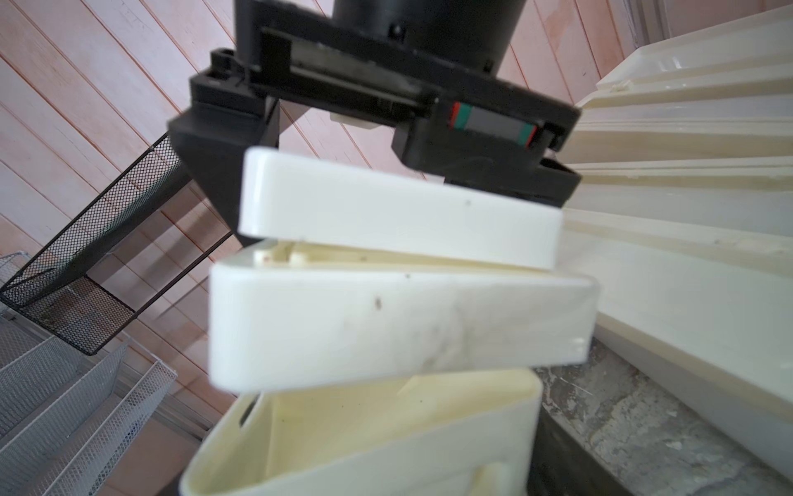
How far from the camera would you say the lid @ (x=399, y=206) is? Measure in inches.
2.1in
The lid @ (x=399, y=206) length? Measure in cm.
6.7cm
